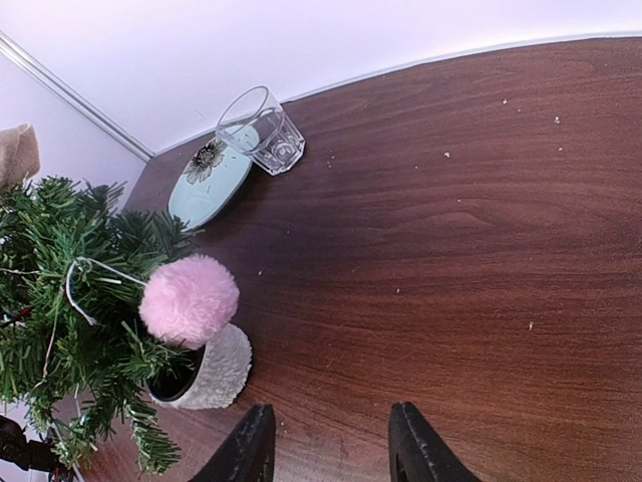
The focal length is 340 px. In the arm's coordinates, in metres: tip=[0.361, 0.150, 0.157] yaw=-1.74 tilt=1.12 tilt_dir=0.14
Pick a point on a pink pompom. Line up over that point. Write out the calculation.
Pink pompom: at (191, 298)
Where the gripper would land: (446, 428)
Error right in the picture ≈ -0.087 m
Error up in the picture ≈ 0.063 m
Picture right, in the arm's axes = (cos(yaw), sin(yaw)) = (cos(-1.74), sin(-1.74)) = (-0.168, -0.986)
Picture up, in the arm's axes = (-sin(yaw), cos(yaw)) = (0.986, -0.168)
Move = error right × picture right + error up × picture up = -0.087 × (-0.168, -0.986) + 0.063 × (0.986, -0.168) = (0.077, 0.075) m
Target = tip + move = (0.361, 0.150) + (0.077, 0.075) = (0.438, 0.225) m
Length of the move = √(0.077² + 0.075²) = 0.107 m
Lined up to begin with (within 0.02 m)? 0.107 ≥ 0.02, so no
